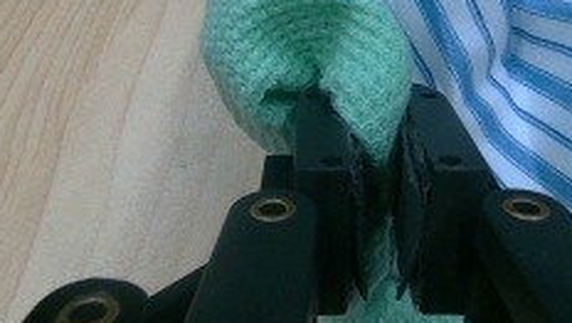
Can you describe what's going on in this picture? A black robotic gripper is pinching a mint green textured cloth between its jaws. Below it is a pale surface with a wood grain, and a white fabric with blue stripes lies to the right.
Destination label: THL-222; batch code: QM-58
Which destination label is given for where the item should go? The destination label is THL-222.
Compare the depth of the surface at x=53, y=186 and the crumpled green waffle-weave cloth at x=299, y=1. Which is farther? surface at x=53, y=186
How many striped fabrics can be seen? Just one.
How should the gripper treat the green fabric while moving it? Keep a firm, steady hold on the bunched fabric and lift it slowly so it doesn't slip or snag.
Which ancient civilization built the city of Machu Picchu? The Inca
